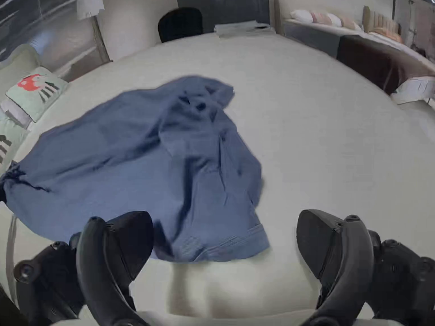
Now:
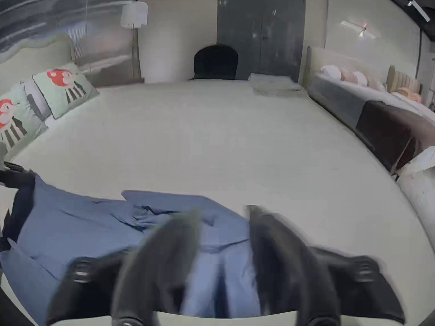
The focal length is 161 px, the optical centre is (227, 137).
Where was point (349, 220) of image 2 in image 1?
[336, 113]
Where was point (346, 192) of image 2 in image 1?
[325, 91]
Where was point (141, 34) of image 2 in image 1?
[102, 22]
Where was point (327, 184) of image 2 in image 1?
[302, 86]
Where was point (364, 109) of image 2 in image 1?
[340, 44]
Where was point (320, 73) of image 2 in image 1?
[290, 19]
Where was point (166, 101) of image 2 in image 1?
[133, 65]
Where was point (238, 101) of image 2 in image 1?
[204, 46]
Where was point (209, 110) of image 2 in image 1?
[175, 58]
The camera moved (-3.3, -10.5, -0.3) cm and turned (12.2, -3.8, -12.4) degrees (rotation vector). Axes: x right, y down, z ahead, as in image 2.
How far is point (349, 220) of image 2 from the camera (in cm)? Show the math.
Same point in image 1: (336, 113)
Lens distortion: too large to triangulate
Depth: about 21.4 cm
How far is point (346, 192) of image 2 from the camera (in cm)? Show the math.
Same point in image 1: (325, 91)
Lens distortion: too large to triangulate
Depth: about 27.2 cm
